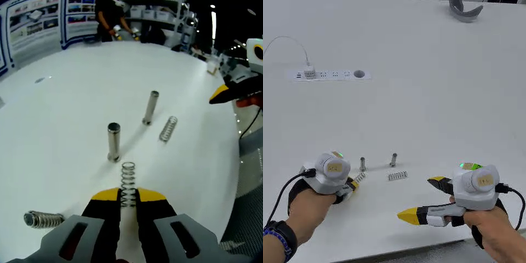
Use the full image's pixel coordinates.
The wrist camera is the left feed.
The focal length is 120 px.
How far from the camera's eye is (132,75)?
31.9cm

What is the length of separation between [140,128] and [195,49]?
5723 millimetres

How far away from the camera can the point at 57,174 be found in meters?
0.118

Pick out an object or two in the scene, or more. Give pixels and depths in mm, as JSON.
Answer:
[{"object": "loose spring", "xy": [167, 128], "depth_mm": 187}]

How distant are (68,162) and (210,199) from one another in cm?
20.3

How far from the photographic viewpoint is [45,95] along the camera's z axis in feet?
0.734

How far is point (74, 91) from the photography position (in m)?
0.238

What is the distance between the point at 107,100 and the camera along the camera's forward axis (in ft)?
0.731

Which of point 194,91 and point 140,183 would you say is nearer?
point 140,183

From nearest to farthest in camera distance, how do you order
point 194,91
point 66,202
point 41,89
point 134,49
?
point 66,202
point 41,89
point 194,91
point 134,49

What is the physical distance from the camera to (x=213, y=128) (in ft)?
0.695

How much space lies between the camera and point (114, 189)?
100 millimetres

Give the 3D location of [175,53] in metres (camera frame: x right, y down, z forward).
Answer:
(0.444, -0.769, 0.900)

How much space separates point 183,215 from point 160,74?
405mm

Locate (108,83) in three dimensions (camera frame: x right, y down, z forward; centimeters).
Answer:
(-5.6, -12.1, 27.2)

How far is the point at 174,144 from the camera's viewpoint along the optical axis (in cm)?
17.2

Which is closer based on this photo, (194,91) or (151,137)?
(151,137)

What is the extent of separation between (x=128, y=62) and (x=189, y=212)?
0.504 m
